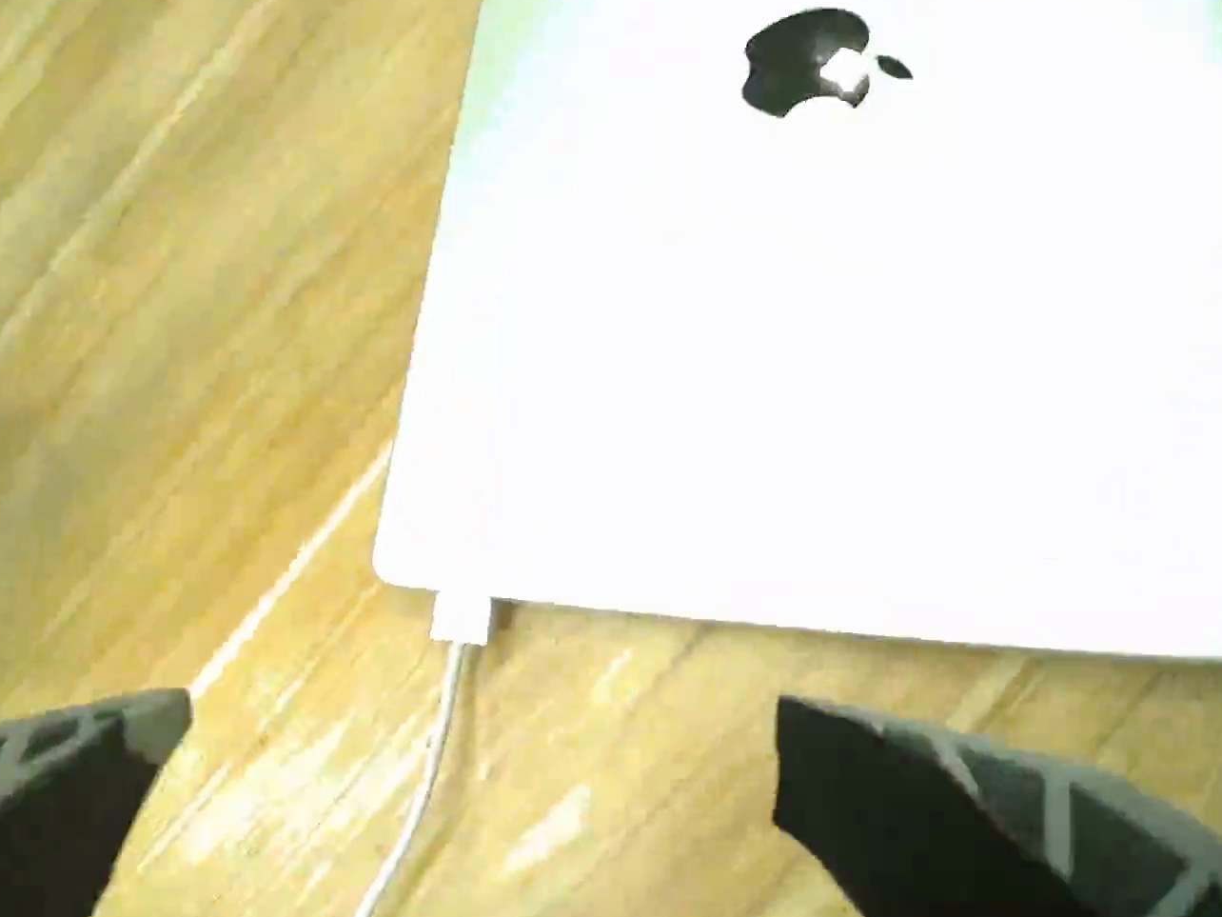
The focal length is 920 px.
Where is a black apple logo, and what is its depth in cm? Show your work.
Pixel: (804, 57)
Edges: (749, 64), (867, 61)
Size in pixels = √((867 - 749)² + (64 - 61)²) = 118 px
True size ≈ 3.2 cm
Depth = focal length × true size / size in pixels = 920 × 3.2 / 118 = 24.9 cm
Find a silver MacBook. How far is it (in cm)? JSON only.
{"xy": [855, 300], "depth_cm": 22.5}
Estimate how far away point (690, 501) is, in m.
0.228
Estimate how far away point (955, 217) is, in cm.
22.1
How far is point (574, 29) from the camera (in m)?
0.288
